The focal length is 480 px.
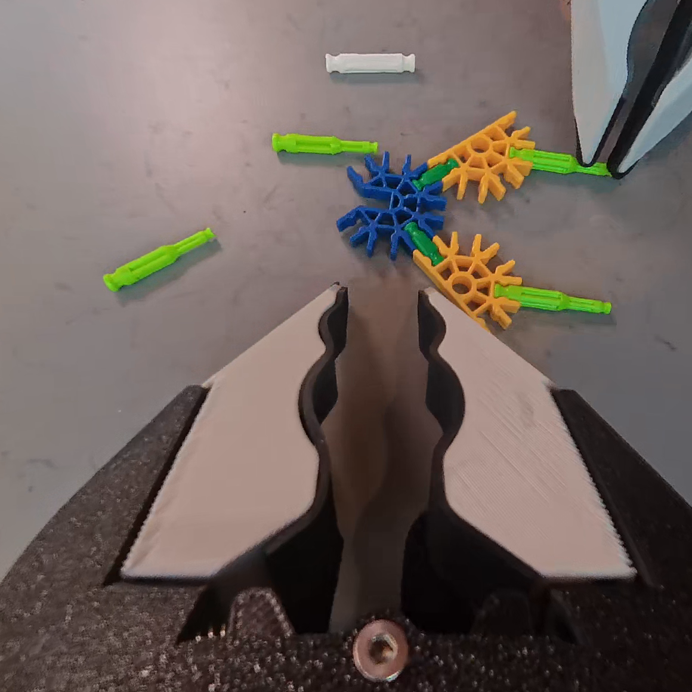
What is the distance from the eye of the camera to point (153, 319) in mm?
163

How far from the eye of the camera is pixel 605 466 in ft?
0.247

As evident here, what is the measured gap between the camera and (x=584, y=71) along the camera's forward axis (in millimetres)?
138

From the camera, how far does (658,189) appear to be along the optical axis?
0.515ft

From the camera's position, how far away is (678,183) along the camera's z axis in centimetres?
15.7

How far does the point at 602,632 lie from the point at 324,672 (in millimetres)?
33

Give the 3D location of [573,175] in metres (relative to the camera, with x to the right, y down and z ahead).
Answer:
(0.081, -0.060, 0.162)

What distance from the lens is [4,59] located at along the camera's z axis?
20.0 centimetres

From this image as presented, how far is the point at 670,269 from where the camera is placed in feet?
0.488

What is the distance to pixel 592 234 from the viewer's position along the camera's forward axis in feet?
0.509

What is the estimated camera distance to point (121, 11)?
202 mm

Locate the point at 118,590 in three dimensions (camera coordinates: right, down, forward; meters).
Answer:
(-0.029, 0.031, 0.065)

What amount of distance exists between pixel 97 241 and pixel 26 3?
11.6 cm

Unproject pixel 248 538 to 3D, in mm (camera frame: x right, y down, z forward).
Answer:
(-13, 27, 69)
